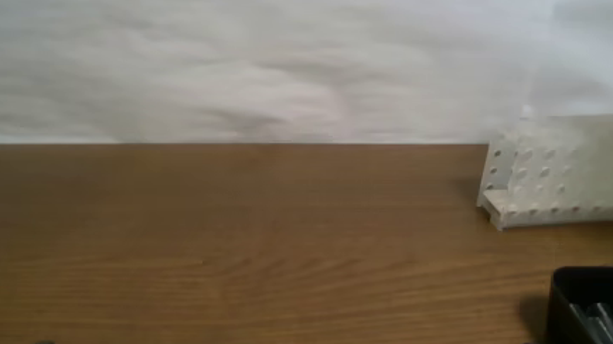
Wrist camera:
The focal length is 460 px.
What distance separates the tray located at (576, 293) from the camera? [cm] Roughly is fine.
34 cm

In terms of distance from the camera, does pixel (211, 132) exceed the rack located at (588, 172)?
Yes

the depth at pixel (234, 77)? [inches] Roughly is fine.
24 in

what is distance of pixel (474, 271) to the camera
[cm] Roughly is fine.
40 cm

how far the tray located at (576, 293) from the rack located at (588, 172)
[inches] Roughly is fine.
6 in

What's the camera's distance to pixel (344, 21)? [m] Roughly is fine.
0.58 m

